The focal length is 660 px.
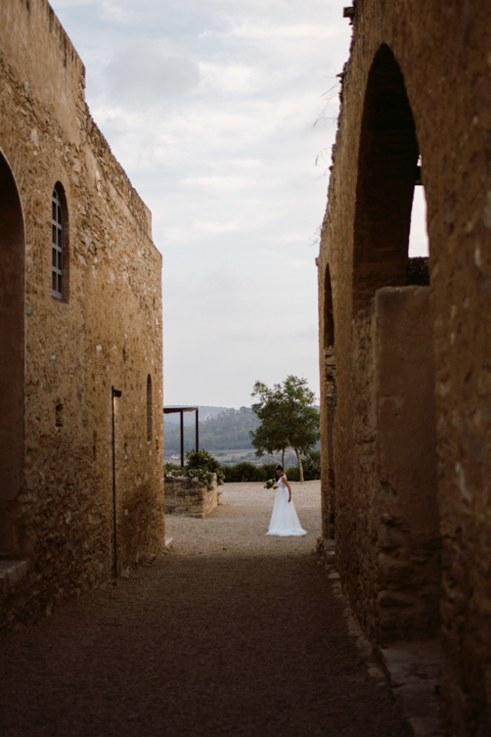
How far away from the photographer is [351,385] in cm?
533

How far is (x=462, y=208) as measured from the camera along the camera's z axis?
2277 mm

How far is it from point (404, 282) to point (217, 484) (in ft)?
55.9

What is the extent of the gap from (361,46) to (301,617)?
4.38m

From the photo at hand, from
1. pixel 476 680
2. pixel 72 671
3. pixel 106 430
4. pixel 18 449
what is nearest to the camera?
pixel 476 680

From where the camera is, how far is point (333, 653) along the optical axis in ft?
14.3

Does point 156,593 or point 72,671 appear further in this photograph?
point 156,593

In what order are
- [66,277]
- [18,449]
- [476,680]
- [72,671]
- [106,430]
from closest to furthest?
[476,680] → [72,671] → [18,449] → [66,277] → [106,430]

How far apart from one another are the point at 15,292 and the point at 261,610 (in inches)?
134

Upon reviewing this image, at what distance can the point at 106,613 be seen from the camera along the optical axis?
5.92 meters

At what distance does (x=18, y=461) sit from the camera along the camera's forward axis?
17.0 feet

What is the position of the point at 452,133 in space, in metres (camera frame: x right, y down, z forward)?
(0.74, -0.84, 2.34)

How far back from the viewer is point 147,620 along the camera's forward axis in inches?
222

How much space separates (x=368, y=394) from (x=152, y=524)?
701 centimetres

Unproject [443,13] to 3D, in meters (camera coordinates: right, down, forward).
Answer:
(0.72, -1.29, 2.36)

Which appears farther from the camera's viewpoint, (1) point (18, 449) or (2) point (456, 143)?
(1) point (18, 449)

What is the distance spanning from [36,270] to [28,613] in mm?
2707

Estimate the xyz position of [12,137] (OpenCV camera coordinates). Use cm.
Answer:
(-180, -178, 499)

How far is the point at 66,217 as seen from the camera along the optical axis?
6.41 metres

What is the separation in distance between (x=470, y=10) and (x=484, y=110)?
35cm

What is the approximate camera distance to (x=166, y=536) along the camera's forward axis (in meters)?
13.4

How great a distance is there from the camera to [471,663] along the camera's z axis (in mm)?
2208

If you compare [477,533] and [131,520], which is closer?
[477,533]
